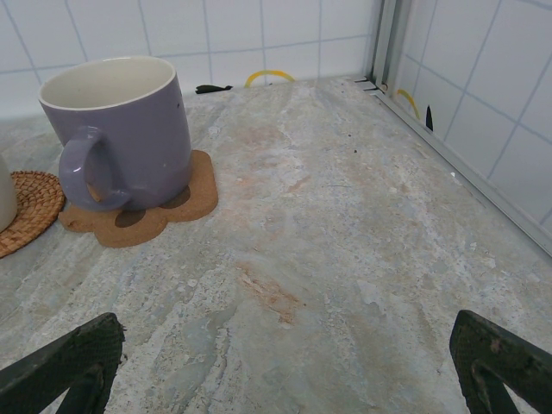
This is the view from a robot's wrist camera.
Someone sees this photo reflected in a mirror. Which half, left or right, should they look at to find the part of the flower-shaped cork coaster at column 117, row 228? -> Right
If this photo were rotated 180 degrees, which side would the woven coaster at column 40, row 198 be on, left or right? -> Right
